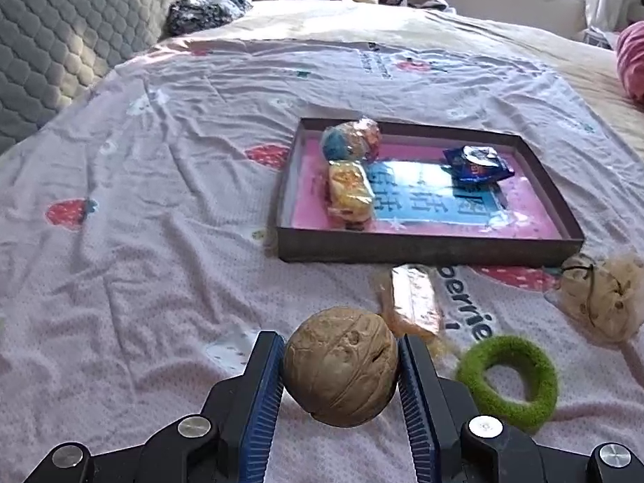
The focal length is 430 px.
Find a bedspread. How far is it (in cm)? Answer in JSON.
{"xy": [127, 284], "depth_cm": 33.3}
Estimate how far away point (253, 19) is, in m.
1.25
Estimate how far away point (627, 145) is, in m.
0.62
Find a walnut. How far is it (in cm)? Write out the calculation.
Pixel: (339, 366)
Edge pixels: (284, 360), (396, 373)
Apparent size = sqrt((396 - 284)**2 + (373 - 360)**2) = 113 px
True size ~ 2.9 cm
Distance = focal length * true size / apparent size = 430 * 2.9 / 113 = 11.0 cm
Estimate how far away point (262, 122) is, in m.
0.59
